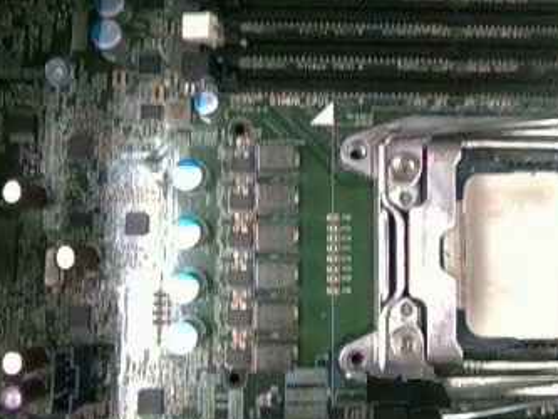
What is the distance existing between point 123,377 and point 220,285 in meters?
0.035

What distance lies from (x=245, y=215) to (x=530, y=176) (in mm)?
78

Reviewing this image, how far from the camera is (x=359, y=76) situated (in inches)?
7.22

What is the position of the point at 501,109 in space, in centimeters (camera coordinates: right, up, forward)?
(6.3, 2.8, 18.1)

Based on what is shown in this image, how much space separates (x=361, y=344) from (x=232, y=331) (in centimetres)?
3.5

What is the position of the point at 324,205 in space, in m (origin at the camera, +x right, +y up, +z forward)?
(0.013, 0.001, 0.184)

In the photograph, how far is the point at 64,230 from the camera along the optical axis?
0.189 meters

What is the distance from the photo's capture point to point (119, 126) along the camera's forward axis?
190mm

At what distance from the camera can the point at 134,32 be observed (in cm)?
19.1

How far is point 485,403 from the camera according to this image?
0.581 ft

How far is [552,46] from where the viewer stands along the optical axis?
18.0 centimetres

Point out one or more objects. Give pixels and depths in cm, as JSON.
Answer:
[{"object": "shiny metal-framed socket", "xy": [401, 247], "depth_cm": 17.7}, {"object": "green board", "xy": [82, 81], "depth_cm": 19.1}]

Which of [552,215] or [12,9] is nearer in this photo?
[552,215]

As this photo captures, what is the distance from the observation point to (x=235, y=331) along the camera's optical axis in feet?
0.603

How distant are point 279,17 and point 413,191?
0.061 m

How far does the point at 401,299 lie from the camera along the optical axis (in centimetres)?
17.8
